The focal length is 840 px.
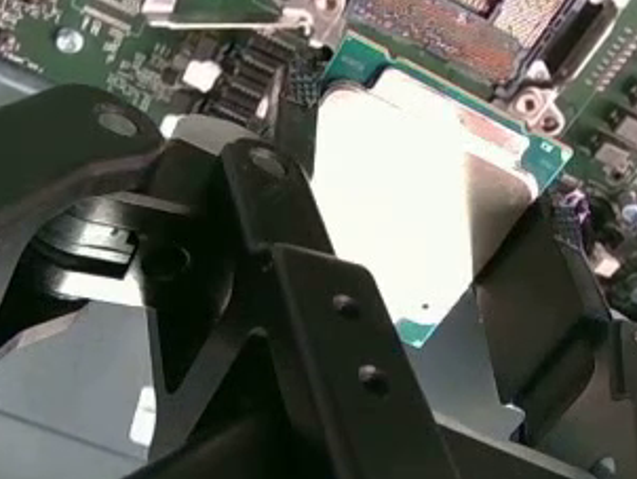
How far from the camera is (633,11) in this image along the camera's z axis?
0.242 meters

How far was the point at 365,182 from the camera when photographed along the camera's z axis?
5.70 inches

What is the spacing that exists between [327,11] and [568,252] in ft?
0.427

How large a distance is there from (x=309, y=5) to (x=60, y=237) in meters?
0.153

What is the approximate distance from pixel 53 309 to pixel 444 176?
0.069m

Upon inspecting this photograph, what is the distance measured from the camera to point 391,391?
82mm

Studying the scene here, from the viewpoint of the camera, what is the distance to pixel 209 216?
11.4 cm

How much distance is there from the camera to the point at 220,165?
11.5cm

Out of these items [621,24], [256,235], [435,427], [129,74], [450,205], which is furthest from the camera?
[129,74]

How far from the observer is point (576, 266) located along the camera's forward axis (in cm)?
13.8

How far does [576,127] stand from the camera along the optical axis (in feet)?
0.874

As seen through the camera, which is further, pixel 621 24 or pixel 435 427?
pixel 621 24

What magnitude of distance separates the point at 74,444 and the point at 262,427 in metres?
0.109

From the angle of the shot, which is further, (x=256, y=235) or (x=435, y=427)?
(x=256, y=235)

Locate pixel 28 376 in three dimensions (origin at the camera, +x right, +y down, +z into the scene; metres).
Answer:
(-0.063, 0.030, 0.186)

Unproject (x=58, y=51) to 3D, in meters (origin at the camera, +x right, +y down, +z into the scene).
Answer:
(-0.081, -0.059, 0.262)

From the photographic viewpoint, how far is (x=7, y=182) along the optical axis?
0.299 feet

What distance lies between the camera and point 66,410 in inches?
7.29

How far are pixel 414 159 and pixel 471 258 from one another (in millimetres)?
25

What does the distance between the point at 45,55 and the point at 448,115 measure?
0.166m

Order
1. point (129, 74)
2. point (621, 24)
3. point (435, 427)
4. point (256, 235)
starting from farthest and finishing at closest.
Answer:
point (129, 74) → point (621, 24) → point (256, 235) → point (435, 427)

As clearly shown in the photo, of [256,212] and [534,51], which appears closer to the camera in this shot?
[256,212]

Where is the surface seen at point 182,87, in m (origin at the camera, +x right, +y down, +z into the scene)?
(-0.040, -0.045, 0.251)
